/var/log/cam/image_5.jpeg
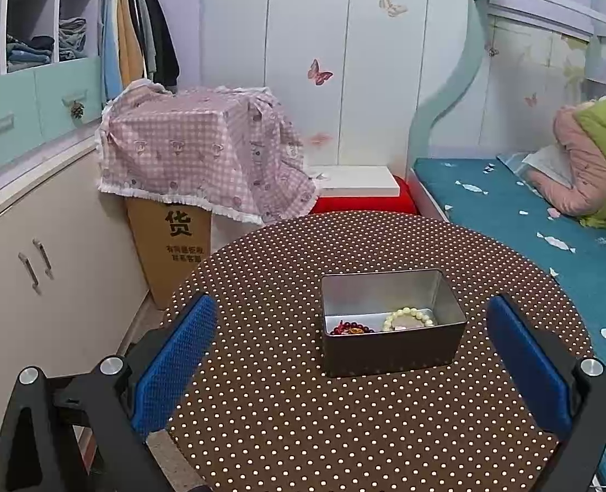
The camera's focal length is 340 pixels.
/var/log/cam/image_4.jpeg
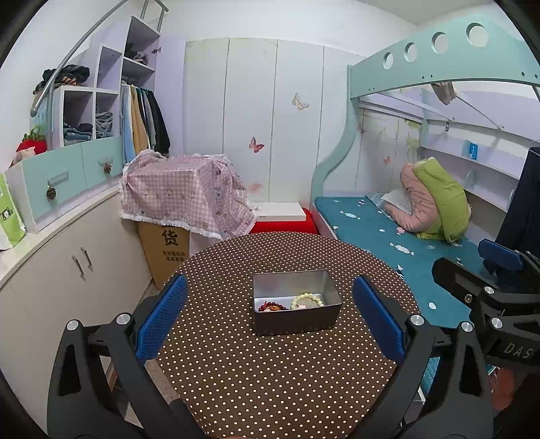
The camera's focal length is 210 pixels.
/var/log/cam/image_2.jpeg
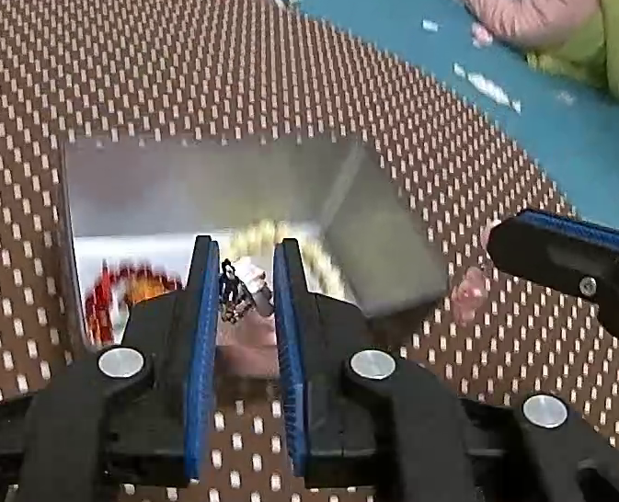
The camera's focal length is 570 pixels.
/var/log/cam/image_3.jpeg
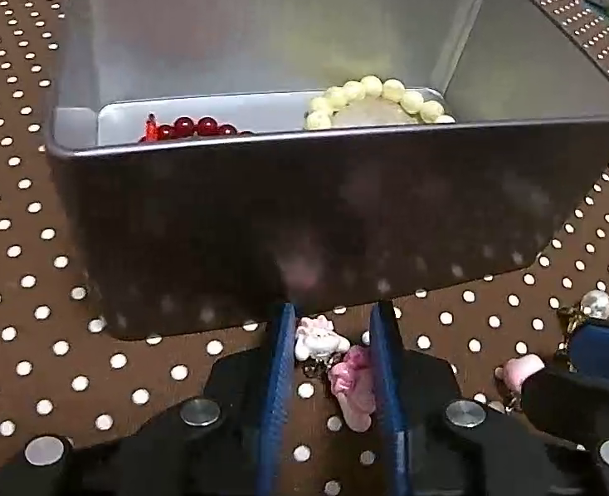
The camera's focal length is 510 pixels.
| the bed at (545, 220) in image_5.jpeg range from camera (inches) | 44.7 |
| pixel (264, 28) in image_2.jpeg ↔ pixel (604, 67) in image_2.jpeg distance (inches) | 46.9 |
